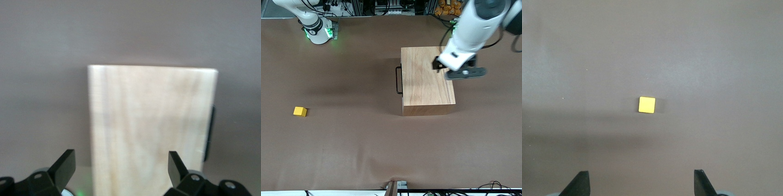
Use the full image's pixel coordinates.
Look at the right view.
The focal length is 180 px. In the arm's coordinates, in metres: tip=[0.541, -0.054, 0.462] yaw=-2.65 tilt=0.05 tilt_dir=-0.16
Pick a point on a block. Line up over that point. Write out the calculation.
Block: pixel (647, 105)
Spot straight below the gripper: (654, 114)
Gap right in the picture ≈ -0.023 m
Gap up in the picture ≈ 0.036 m
Picture right, in the arm's axes = (cos(yaw), sin(yaw)) = (cos(-2.65), sin(-2.65)) = (-0.882, -0.472)
Picture up, in the arm's axes = (-sin(yaw), cos(yaw)) = (0.472, -0.882)
Move = gap right × picture right + gap up × picture up = -0.023 × (-0.882, -0.472) + 0.036 × (0.472, -0.882) = (0.037, -0.021) m
Goal = tip + move = (0.541, -0.054) + (0.037, -0.021) = (0.578, -0.075) m
Length of the move = √(0.037² + (-0.021)²) = 0.043 m
Lined up to begin with (within 0.02 m)? 0.043 ≥ 0.02, so no
